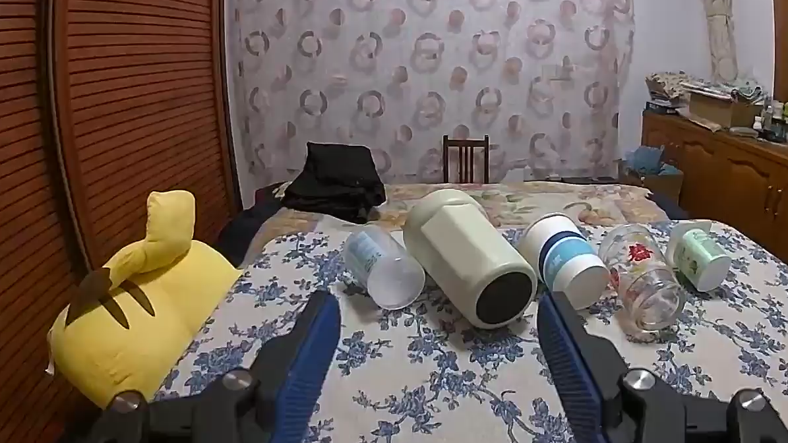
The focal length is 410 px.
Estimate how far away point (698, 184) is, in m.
1.695
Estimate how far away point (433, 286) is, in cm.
40.8
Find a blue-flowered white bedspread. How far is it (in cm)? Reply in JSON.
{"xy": [444, 416], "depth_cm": 24.3}
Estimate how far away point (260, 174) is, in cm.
221.7
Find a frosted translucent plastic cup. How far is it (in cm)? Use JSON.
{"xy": [381, 267], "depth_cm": 35.6}
